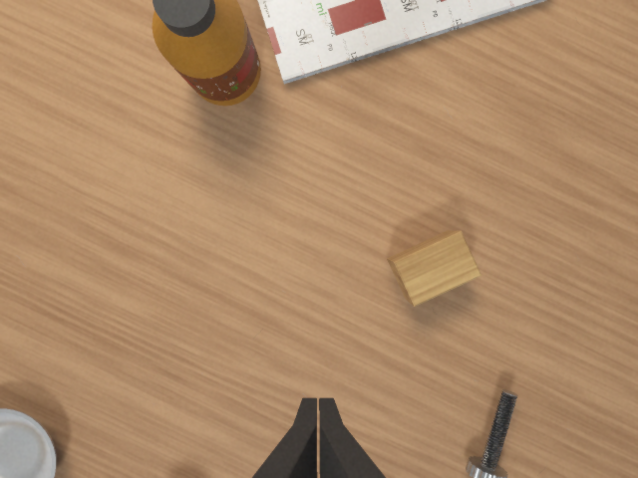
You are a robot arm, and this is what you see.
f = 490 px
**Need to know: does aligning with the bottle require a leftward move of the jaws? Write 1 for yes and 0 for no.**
1

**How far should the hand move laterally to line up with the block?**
80 mm to the right.

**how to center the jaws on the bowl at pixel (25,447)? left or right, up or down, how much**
223 mm to the left / 99 mm down.

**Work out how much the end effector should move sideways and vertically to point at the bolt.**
129 mm to the right / 88 mm down.

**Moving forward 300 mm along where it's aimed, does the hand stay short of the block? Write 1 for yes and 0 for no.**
0

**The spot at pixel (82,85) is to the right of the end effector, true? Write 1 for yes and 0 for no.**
0

